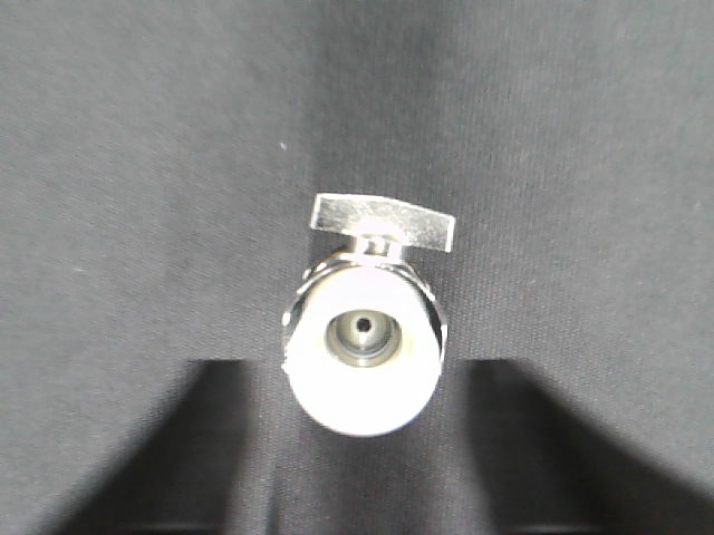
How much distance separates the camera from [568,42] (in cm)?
23.0

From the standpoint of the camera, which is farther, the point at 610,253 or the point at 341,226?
the point at 610,253

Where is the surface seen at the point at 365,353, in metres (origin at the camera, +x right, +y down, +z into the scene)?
(0.003, 0.032, 0.166)

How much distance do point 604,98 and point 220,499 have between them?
0.720ft

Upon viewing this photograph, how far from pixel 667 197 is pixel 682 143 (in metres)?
0.023

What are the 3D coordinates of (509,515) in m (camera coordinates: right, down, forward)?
(0.022, 0.038, 0.078)

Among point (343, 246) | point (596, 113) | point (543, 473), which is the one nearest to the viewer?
point (543, 473)

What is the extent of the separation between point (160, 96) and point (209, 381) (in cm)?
16.6

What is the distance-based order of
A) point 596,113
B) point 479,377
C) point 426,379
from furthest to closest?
point 596,113, point 426,379, point 479,377

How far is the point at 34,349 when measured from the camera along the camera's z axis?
24.1 centimetres

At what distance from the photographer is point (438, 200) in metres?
0.237

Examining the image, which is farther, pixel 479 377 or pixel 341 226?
pixel 341 226

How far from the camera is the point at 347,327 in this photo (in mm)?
163

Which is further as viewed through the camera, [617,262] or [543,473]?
[617,262]

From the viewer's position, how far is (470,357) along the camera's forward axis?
0.801 ft

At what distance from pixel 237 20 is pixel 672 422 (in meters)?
0.255

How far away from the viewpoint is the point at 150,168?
235mm

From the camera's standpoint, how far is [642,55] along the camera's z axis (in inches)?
9.03

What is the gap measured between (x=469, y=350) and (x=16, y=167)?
0.207 metres

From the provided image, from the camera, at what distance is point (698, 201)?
235mm

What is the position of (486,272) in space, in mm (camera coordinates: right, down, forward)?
(57, 10, 241)

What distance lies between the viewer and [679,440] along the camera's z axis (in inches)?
9.72

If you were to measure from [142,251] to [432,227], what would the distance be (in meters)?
0.129
